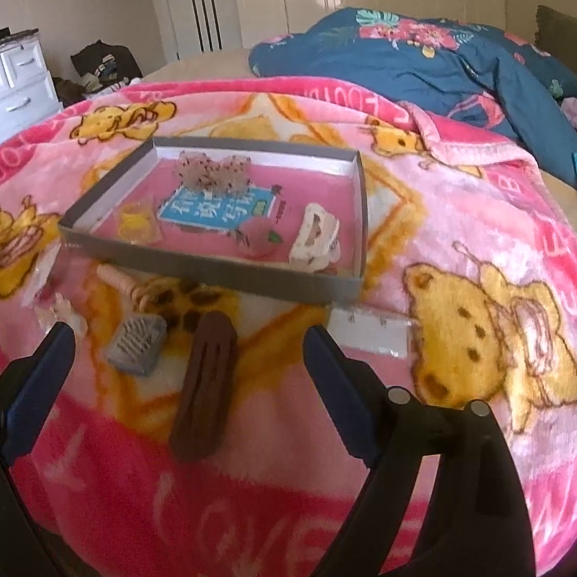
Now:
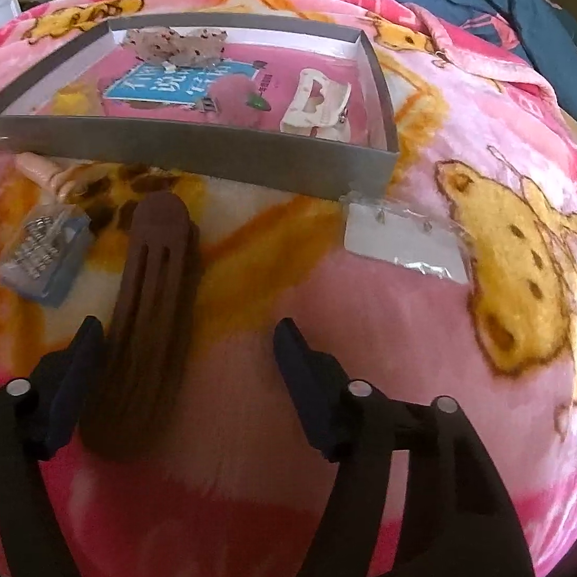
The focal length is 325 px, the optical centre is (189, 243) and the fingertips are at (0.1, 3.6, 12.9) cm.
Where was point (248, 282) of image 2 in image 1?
[265, 362]
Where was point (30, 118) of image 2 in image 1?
[113, 242]
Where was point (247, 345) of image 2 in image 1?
[265, 398]
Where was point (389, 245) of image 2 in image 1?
[355, 337]
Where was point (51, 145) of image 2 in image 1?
[119, 257]
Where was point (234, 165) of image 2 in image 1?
[257, 285]
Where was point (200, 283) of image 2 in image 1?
[237, 364]
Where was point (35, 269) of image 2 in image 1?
[135, 355]
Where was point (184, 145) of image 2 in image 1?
[225, 272]
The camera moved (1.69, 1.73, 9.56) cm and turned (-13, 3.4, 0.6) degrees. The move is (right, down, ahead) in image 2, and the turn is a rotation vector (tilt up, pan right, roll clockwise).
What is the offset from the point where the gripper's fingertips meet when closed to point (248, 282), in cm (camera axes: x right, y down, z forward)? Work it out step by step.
In image 1: (265, 362)
Lens distortion: small
With the camera's turn undone = (265, 362) rotated by (13, -3.4, -0.6) degrees = (242, 282)
Disparity in x = 242 - 248 = -6 px, too small to triangulate
Depth by eye ~ 13.5 cm
Right of the camera = (x - centre x) * depth / focal length = (248 - 189) * 13.5 / 325 = 2.5 cm
Down from the camera = (y - centre y) * depth / focal length = (282 - 243) * 13.5 / 325 = 1.6 cm
Offset = (right, down, depth) - fingertips = (2.5, 1.6, 13.5) - (0.1, 3.6, 12.9) = (2.4, -2.0, 0.6) cm
Would closing now pinch that exact spot? maybe
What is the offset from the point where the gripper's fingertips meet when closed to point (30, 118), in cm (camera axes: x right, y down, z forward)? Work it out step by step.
In image 1: (113, 242)
Lens distortion: too large to triangulate
Depth by eye ~ 19.1 cm
Right of the camera ~ -10.9 cm
Down from the camera ~ -8.5 cm
Offset = (right, down, depth) - fingertips = (-10.9, -8.5, 19.1) - (0.1, 3.6, 12.9) = (-11.0, -12.1, 6.2) cm
Would closing now pinch that exact spot? no
